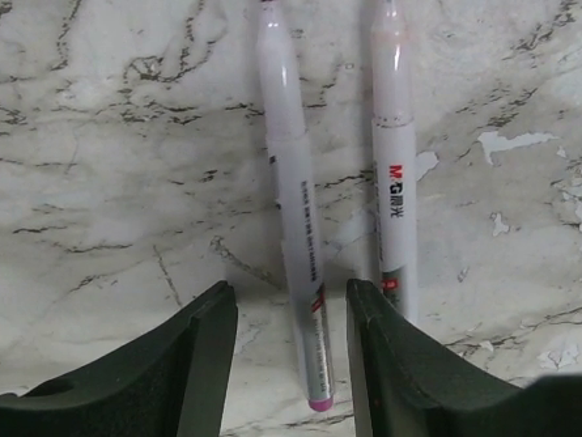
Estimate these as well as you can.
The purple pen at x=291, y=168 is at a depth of 12.0 cm.
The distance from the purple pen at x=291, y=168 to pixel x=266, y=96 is 1.7 cm.
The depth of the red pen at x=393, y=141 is 12.0 cm.
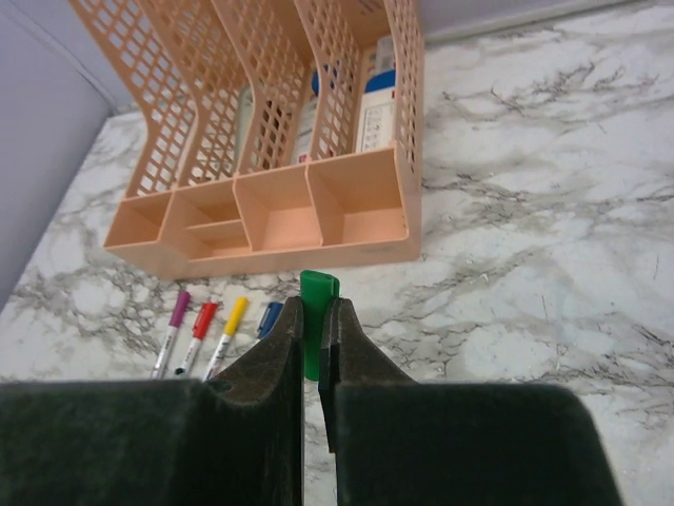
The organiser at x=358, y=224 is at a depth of 42.8 cm.
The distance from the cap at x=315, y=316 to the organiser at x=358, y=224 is 30.1 cm.
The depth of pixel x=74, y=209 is 67.8 cm.
